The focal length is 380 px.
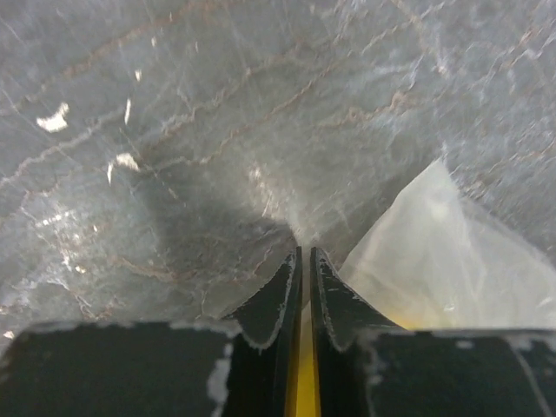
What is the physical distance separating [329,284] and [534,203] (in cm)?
17.1

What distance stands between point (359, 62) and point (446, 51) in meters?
0.048

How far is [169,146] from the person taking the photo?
14.2 centimetres

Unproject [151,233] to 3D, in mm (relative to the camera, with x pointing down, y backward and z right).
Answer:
(9, -146, -47)

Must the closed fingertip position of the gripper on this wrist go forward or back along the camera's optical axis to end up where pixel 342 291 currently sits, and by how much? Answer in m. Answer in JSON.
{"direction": "back", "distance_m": 0.052}

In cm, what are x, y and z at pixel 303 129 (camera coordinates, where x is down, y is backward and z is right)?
(-3.3, -15.6, 1.1)

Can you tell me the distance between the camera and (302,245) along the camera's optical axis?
0.165 m

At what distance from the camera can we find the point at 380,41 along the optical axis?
6.27 inches

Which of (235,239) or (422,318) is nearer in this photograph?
(235,239)

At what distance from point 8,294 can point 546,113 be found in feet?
0.856

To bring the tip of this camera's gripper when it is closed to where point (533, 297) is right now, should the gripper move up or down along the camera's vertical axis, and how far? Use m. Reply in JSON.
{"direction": "down", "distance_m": 0.035}

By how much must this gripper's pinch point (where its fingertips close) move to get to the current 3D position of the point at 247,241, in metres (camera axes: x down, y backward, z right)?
(-0.005, -0.009, -0.024)

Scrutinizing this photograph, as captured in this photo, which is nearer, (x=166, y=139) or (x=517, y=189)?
(x=166, y=139)

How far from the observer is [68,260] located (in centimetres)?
13.9

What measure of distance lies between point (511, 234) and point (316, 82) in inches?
5.64

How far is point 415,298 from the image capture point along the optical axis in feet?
0.606

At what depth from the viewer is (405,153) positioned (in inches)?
6.80

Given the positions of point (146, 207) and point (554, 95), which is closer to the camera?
point (146, 207)

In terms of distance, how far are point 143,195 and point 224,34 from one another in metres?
0.067

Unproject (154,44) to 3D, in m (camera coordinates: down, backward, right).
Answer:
(-0.057, -0.135, -0.043)

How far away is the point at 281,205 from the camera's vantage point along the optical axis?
0.522 ft

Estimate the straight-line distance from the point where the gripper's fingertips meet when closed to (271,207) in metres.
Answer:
0.025

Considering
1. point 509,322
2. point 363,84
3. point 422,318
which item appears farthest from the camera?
point 509,322

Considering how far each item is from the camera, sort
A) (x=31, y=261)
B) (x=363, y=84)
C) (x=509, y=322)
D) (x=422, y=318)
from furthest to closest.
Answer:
(x=509, y=322), (x=422, y=318), (x=363, y=84), (x=31, y=261)

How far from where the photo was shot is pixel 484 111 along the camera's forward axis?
0.183 metres

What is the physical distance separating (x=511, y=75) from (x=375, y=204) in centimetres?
10.1

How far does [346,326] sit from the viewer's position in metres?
0.074
